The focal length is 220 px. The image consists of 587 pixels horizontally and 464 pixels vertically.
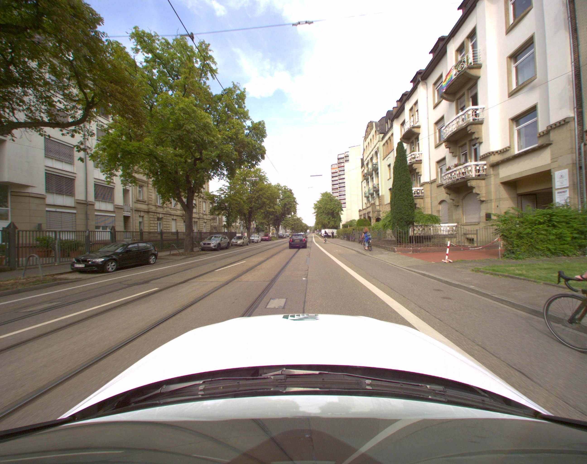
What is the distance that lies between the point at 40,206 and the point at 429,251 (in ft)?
91.5

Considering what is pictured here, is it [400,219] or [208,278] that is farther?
[400,219]

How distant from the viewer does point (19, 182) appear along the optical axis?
15380 mm

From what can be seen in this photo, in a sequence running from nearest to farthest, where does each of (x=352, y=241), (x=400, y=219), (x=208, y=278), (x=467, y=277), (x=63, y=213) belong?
1. (x=467, y=277)
2. (x=208, y=278)
3. (x=400, y=219)
4. (x=63, y=213)
5. (x=352, y=241)

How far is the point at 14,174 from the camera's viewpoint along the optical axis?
49.6 ft

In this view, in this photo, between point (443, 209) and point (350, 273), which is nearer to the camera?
point (350, 273)

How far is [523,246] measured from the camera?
29.1ft

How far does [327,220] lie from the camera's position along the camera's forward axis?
205 ft

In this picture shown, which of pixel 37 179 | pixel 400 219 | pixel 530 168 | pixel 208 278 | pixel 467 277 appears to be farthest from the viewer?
pixel 37 179

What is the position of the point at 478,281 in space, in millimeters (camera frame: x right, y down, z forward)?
(4850, 1350, 5900)

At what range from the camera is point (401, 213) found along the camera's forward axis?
1481 cm

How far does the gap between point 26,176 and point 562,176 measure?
3183 cm

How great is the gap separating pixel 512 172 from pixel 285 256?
44.8 ft

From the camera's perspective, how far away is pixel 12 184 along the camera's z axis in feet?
50.6

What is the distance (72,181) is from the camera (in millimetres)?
19245

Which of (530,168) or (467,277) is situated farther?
(530,168)

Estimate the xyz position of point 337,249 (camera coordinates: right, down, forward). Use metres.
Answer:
(3.39, 1.58, 18.89)

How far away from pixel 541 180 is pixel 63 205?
33.1 m

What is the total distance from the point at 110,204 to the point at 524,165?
3324 centimetres

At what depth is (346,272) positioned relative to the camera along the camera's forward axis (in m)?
8.17

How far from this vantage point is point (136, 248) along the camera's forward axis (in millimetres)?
13332

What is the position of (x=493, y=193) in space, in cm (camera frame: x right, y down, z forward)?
(1181, -223, 1328)

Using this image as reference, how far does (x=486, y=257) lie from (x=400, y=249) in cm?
450
